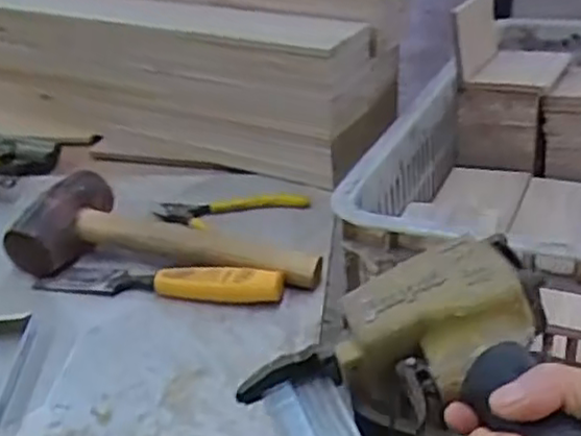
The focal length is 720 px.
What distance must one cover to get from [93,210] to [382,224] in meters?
0.288

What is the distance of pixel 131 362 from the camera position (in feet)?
1.871

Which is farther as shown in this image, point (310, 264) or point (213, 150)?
point (213, 150)

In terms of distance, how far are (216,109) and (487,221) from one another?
1.035 ft

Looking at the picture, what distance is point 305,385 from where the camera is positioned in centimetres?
38.4

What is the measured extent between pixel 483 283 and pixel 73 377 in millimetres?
341

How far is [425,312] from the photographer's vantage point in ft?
1.205

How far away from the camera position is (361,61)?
73.1cm

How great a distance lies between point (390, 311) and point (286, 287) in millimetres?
259

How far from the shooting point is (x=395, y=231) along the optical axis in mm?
530

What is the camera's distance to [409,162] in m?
0.712

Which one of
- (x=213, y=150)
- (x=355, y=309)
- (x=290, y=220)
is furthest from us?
(x=213, y=150)

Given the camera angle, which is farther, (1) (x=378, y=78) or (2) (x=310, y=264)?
(1) (x=378, y=78)

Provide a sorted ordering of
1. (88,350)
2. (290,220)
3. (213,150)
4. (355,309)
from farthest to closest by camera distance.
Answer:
(213,150)
(290,220)
(88,350)
(355,309)

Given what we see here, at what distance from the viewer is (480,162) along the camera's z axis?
87.7cm

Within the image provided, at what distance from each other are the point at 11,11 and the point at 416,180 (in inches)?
20.85

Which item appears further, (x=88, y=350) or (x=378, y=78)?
(x=378, y=78)

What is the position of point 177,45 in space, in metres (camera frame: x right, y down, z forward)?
(-0.123, -0.189, 0.791)

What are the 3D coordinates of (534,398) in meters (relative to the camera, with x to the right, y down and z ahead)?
(0.107, 0.080, 0.316)

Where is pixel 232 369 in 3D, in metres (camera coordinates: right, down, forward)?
(-0.045, 0.117, 0.556)

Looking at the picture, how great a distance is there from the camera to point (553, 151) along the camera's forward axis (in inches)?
32.56

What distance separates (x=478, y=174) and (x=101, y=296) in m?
0.454

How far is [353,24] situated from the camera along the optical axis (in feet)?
2.557
